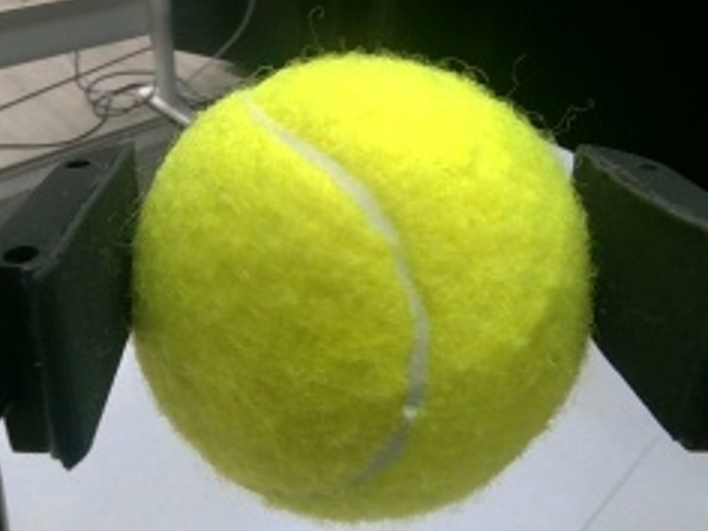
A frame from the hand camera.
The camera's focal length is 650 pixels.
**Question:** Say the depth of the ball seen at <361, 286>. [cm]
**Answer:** Around 8.0 cm.

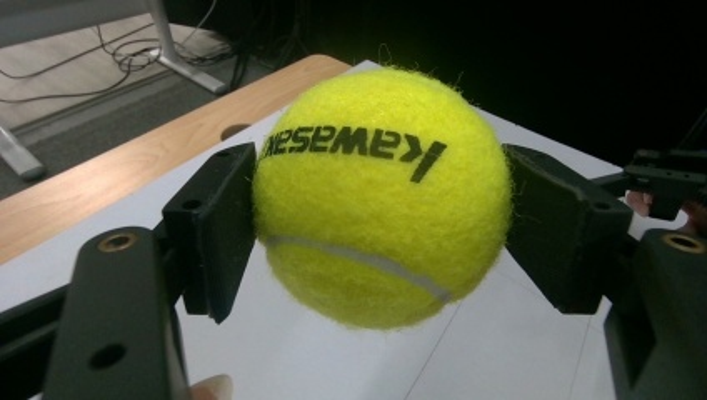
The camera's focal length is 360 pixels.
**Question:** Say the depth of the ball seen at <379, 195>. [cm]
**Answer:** Around 7.7 cm.

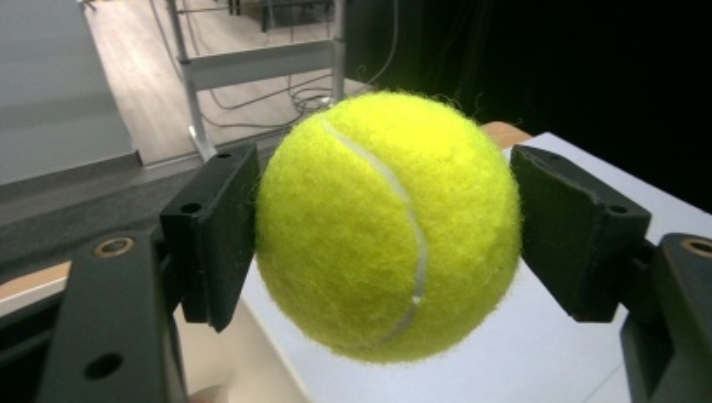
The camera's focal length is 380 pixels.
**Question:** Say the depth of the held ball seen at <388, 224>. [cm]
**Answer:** Around 8.0 cm.

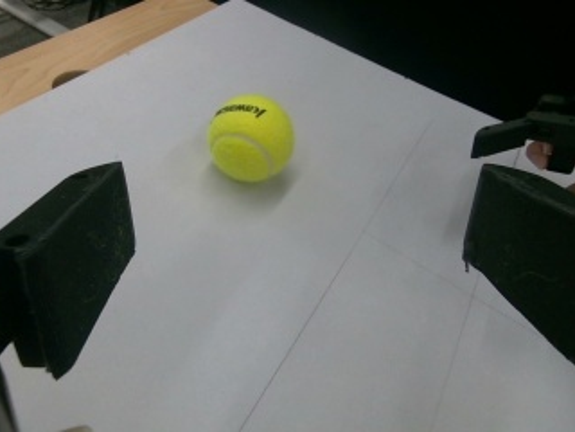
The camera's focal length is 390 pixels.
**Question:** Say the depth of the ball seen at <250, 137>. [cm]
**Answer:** Around 27.2 cm.

